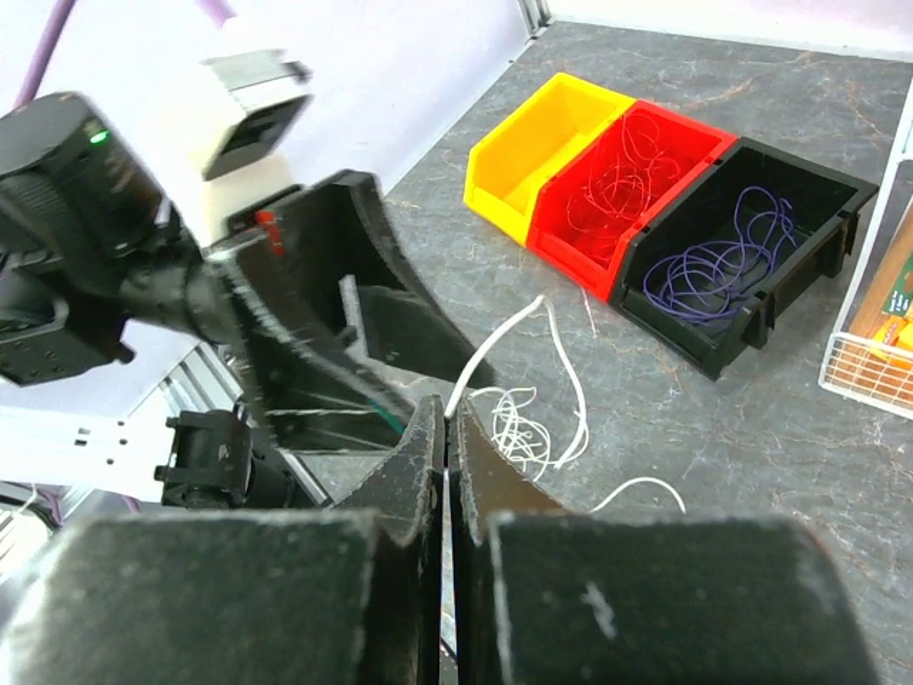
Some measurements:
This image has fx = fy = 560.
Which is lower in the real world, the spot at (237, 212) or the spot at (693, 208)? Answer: the spot at (693, 208)
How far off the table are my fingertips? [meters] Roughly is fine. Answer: 0.34 meters
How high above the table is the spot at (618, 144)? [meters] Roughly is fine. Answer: 0.06 meters
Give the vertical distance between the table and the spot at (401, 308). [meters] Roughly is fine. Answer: 0.27 meters
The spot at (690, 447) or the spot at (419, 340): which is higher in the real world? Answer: the spot at (419, 340)
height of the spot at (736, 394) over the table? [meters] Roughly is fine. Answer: 0.00 meters
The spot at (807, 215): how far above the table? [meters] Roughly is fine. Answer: 0.03 meters
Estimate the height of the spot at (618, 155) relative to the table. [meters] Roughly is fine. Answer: 0.05 meters
